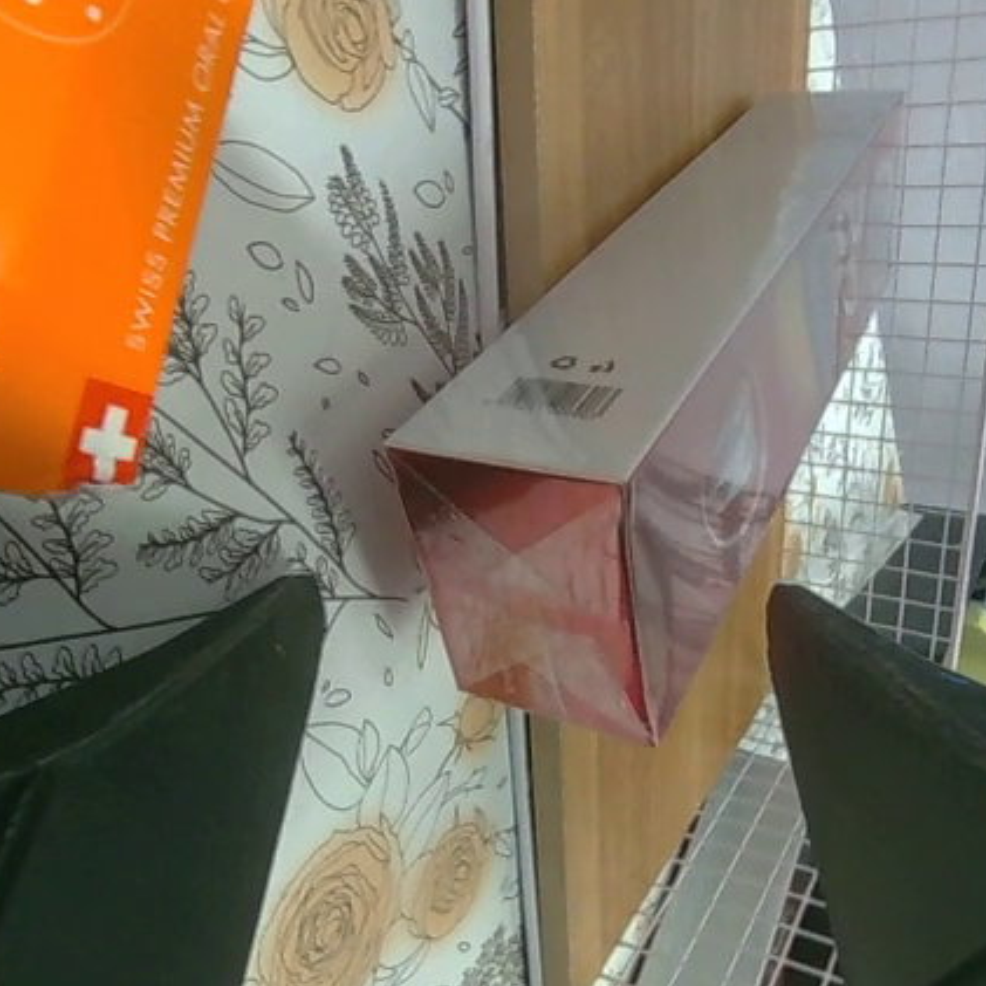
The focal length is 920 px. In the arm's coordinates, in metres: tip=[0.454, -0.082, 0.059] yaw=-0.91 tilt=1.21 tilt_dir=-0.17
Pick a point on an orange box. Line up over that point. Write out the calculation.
Orange box: pixel (22, 76)
Spot straight below the gripper: (536, 603)
Error right in the image ≈ -0.081 m
Error up in the image ≈ 0.063 m
Image right, in the arm's axes = (cos(yaw), sin(yaw)) = (cos(-0.91), sin(-0.91)) = (0.614, -0.790)
Image up, in the arm's axes = (-sin(yaw), cos(yaw)) = (0.790, 0.614)
Move = error right × image right + error up × image up = -0.081 × (0.614, -0.790) + 0.063 × (0.790, 0.614) = (0.000, 0.103) m
Goal = tip + move = (0.454, -0.082) + (0.000, 0.103) = (0.454, 0.021) m
Length of the move = √(0.000² + 0.103²) = 0.103 m
Lined up to begin with (within 0.02 m)? 0.103 ≥ 0.02, so no
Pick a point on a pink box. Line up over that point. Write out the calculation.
Pink box: pixel (596, 478)
Spot straight below the gripper: (536, 603)
Error right in the image ≈ -0.016 m (measured in the arm's xy plane; from this camera angle, the point appears right of the landing spot)
Error up in the image ≈ 0.024 m
Image right, in the arm's axes = (cos(yaw), sin(yaw)) = (cos(-0.91), sin(-0.91)) = (0.614, -0.790)
Image up, in the arm's axes = (-sin(yaw), cos(yaw)) = (0.790, 0.614)
Move = error right × image right + error up × image up = -0.016 × (0.614, -0.790) + 0.024 × (0.790, 0.614) = (0.009, 0.027) m
Goal = tip + move = (0.454, -0.082) + (0.009, 0.027) = (0.463, -0.055) m
Length of the move = √(0.009² + 0.027²) = 0.028 m
Lined up to begin with (within 0.02 m)? 0.028 ≥ 0.02, so no
